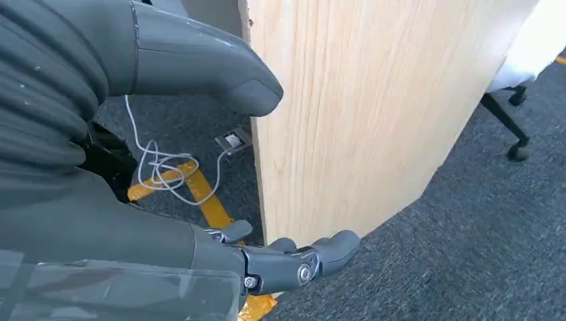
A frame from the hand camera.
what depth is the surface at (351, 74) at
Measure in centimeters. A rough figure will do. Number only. 35
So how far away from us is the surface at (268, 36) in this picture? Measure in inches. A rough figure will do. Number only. 10
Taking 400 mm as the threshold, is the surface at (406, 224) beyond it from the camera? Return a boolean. true
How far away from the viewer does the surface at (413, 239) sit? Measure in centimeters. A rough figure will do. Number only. 85
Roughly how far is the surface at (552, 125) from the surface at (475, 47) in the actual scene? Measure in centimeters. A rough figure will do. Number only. 110
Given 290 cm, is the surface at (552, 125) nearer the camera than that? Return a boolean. true
